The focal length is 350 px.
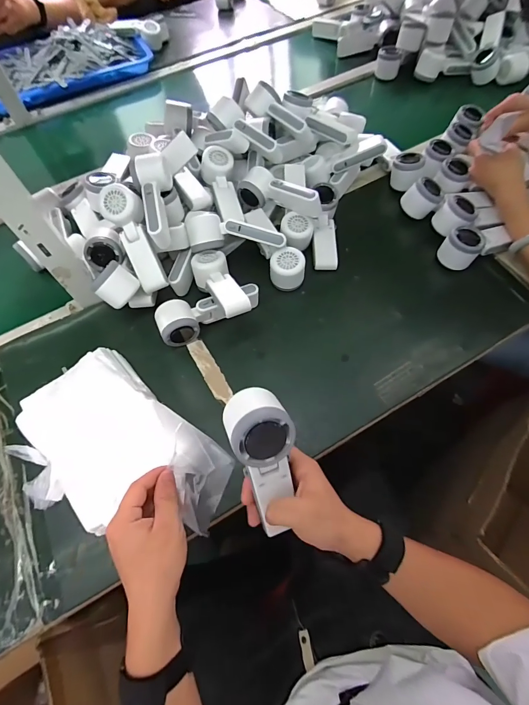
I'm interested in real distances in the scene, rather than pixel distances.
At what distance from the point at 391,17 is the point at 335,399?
110.5cm

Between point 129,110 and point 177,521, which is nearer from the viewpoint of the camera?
point 177,521

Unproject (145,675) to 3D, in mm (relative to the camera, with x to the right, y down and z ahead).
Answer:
(-99, 268, 289)

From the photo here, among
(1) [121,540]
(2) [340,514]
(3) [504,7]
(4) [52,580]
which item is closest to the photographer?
(1) [121,540]

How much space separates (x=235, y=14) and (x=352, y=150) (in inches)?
41.11

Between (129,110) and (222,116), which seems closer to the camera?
(222,116)

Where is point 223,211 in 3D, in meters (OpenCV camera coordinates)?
(-0.074, -0.251, 0.619)

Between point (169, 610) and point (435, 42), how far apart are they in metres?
1.231

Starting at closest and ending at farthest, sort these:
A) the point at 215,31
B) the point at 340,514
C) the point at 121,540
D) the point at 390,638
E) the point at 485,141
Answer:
the point at 121,540 < the point at 340,514 < the point at 390,638 < the point at 485,141 < the point at 215,31

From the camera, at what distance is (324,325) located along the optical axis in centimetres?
57.7

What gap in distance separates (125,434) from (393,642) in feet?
1.530

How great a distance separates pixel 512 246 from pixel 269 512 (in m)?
0.572

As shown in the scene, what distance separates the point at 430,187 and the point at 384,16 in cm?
69.7

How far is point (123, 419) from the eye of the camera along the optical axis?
1.548 ft

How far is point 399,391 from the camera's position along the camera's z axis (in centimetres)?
51.1

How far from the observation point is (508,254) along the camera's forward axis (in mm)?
597

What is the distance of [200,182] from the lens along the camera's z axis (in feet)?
2.201

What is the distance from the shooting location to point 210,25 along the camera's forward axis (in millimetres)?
1212

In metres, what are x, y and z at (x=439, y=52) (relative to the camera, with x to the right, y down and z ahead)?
(0.424, -0.726, 0.843)

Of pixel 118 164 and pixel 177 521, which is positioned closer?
pixel 177 521

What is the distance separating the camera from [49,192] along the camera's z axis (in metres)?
0.699

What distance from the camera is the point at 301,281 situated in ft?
1.955

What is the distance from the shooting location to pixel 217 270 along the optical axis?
1.843ft
